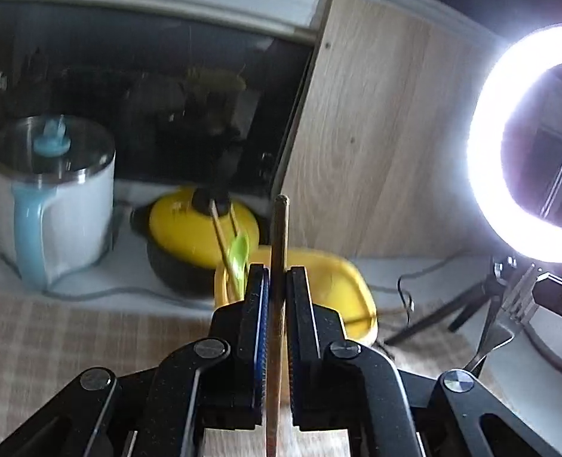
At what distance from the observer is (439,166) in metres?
0.597

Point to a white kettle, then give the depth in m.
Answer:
(58, 199), 0.339 m

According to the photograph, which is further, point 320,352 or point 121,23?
point 121,23

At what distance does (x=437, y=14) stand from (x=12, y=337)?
30.67 inches

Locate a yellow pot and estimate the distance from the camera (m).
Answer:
(184,224), 0.427 m

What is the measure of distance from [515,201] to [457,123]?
0.902 ft

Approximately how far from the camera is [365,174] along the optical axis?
561mm

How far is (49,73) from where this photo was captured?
0.438 meters

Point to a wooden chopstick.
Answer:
(277, 319)

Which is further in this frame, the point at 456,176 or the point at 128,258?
the point at 456,176

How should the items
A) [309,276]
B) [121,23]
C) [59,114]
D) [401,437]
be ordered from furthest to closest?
[59,114] → [121,23] → [309,276] → [401,437]

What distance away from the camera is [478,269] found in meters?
0.735

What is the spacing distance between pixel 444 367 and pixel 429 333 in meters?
0.067

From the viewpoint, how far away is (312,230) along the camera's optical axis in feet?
1.921

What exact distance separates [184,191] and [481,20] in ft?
2.028

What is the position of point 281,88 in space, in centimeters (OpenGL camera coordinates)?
(0.0, 22.1, -55.3)

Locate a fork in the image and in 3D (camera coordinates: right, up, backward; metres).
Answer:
(490, 340), at (0.140, -0.079, -0.212)

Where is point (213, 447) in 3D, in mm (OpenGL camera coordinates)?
(-64, -217, -311)

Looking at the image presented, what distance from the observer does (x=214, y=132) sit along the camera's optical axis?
22.61 inches

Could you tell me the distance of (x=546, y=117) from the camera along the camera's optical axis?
663 millimetres

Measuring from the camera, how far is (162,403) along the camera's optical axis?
0.064 m
